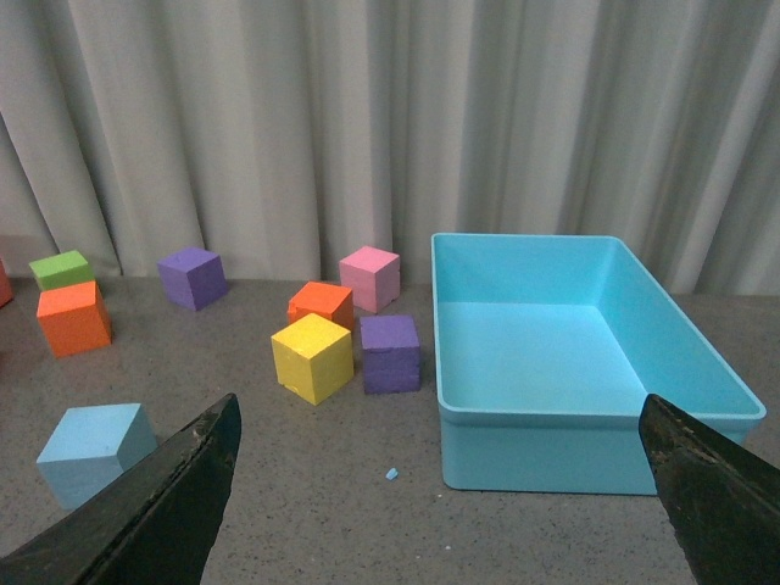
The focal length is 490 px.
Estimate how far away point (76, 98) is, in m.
0.629
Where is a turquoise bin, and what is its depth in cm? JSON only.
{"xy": [556, 329], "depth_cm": 61.1}
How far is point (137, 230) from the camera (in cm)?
68.2
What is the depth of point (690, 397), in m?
0.431
